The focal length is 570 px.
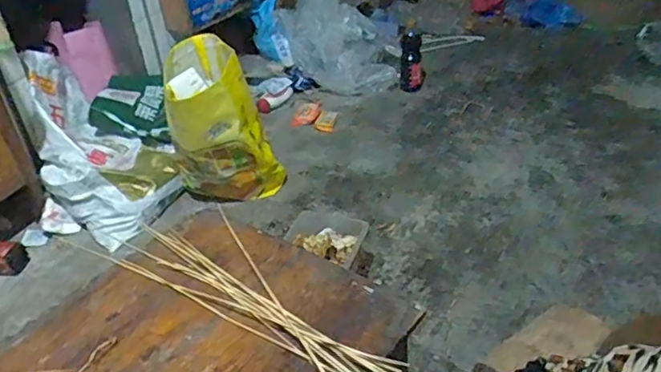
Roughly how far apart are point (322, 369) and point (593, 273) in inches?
33.57

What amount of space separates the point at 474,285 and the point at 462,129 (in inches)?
35.68

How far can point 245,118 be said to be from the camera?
1424mm

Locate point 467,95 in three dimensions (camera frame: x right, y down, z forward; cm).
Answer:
(56.5, -37.6, 235.7)

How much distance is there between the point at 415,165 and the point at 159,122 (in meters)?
0.815

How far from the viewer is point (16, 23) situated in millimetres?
1759

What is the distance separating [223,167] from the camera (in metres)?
1.514

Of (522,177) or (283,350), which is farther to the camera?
(522,177)

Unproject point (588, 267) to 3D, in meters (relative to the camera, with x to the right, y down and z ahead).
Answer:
(0.608, 0.192, 1.344)

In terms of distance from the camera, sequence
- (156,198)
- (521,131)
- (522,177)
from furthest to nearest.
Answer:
(521,131), (522,177), (156,198)

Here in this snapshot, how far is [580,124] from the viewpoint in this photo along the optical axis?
2089mm

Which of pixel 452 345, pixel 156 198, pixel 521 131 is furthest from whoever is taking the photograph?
pixel 521 131

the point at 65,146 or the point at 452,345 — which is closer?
the point at 452,345

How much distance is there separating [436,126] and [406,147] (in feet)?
0.750

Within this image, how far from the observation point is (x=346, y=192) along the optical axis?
5.345 feet

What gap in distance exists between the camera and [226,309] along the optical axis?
84.9cm

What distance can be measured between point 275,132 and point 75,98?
2.128 feet

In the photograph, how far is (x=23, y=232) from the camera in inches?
60.35

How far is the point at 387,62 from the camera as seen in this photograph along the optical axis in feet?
7.868

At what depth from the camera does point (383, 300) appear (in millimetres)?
847

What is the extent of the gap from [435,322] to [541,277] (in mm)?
312

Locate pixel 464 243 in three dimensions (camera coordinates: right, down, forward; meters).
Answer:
(0.334, 0.143, 1.419)

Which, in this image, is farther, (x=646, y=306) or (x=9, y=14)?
(x=9, y=14)
